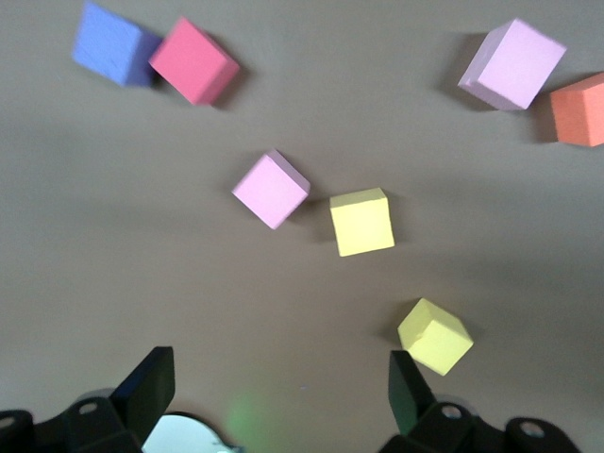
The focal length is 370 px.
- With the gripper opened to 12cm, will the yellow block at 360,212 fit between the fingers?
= Yes.
